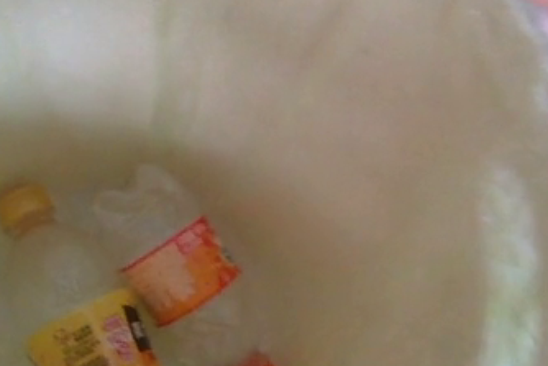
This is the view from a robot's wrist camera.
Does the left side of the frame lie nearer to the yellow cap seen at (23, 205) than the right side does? Yes.
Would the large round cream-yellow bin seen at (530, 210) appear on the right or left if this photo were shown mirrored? Left.
